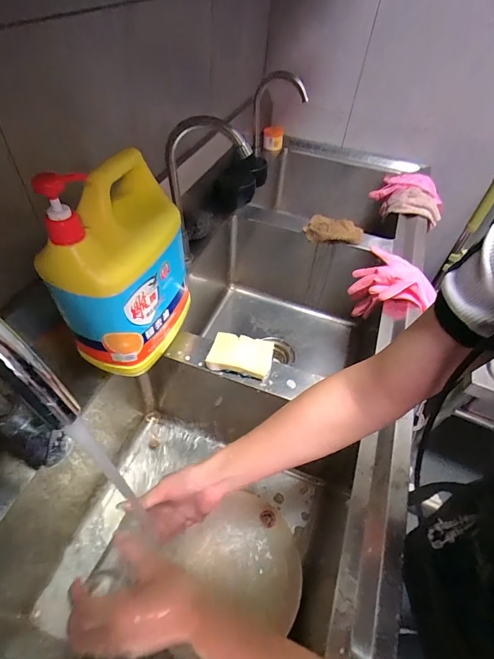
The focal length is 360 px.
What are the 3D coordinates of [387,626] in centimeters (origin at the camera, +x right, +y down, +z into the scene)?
(15.7, 33.3, 40.5)

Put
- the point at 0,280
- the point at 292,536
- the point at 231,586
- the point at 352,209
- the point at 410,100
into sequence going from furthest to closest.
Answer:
the point at 352,209
the point at 410,100
the point at 292,536
the point at 231,586
the point at 0,280

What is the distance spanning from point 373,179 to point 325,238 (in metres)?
0.730

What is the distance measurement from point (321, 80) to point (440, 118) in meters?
0.408

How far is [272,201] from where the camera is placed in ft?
4.493

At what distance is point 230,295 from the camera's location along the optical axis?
110.3 cm

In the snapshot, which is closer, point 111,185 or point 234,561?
point 111,185

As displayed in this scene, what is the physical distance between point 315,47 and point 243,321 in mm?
868

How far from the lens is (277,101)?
116.0 centimetres

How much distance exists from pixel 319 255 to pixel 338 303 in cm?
20.8

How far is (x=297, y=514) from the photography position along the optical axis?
2.343 feet

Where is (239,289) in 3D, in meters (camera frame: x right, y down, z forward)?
(-0.022, -0.123, 1.111)

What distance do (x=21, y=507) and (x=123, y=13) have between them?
73.4cm

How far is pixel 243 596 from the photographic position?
58.0 centimetres

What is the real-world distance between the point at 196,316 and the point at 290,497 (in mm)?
538

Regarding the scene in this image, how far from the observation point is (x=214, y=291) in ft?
3.610

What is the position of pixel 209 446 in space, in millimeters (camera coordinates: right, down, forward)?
(-83, 257, 796)

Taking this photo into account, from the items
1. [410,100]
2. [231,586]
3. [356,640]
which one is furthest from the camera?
[410,100]

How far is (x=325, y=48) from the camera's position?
3.663 feet

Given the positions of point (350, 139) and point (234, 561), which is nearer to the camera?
point (234, 561)

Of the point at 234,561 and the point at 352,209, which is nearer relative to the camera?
the point at 234,561

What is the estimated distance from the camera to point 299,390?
604mm

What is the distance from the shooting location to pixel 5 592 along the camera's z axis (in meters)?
0.514
